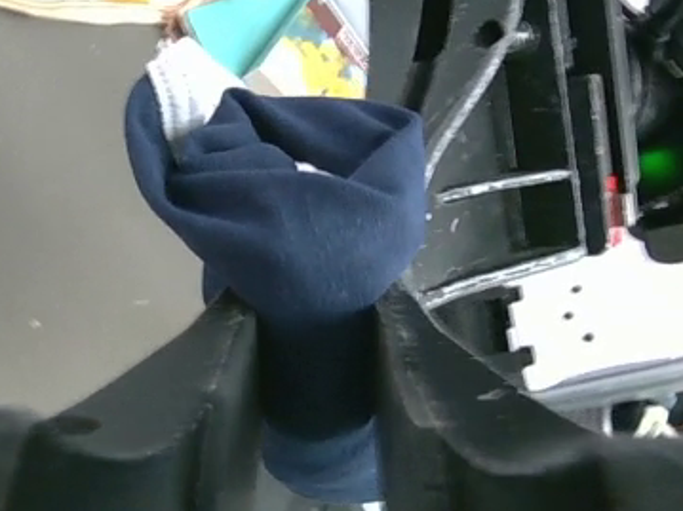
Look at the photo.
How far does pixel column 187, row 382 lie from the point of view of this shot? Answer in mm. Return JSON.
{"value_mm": 90}

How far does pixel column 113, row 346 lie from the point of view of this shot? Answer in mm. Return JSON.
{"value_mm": 412}

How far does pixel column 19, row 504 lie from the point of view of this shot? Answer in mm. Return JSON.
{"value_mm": 39}

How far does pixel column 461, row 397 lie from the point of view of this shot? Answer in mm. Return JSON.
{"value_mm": 86}

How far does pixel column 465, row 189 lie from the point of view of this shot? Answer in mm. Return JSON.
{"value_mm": 183}

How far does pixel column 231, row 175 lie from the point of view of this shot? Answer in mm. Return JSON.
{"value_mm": 120}

